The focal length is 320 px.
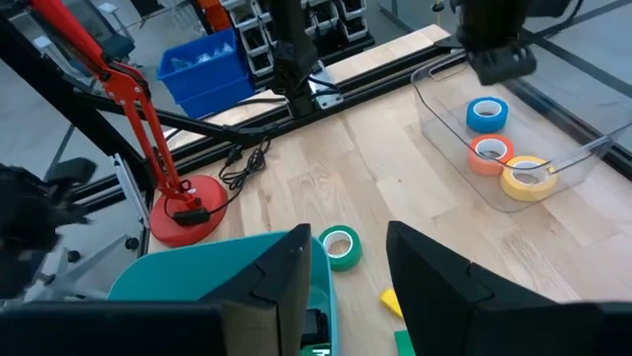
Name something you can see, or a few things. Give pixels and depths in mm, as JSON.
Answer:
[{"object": "red clamp lamp", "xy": [183, 202], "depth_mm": 556}]

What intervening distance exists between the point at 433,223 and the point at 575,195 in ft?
0.62

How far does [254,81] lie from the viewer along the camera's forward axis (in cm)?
233.3

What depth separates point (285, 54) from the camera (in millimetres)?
555

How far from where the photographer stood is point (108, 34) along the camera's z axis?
9.650ft

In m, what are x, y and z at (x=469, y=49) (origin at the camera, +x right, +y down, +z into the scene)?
(0.191, -0.163, 0.398)

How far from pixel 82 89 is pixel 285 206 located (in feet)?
1.24

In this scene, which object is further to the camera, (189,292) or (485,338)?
(189,292)

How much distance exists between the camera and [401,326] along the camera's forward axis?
384 mm

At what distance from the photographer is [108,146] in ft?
1.92

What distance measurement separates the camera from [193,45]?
2335 millimetres

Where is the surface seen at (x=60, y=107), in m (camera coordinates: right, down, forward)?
(-0.414, -0.117, 0.511)

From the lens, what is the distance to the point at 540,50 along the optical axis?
1.90 m

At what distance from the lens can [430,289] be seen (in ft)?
0.24

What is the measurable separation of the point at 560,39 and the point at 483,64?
2.16 m

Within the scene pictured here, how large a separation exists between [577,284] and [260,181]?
48.7 centimetres

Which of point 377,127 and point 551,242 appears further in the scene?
point 377,127
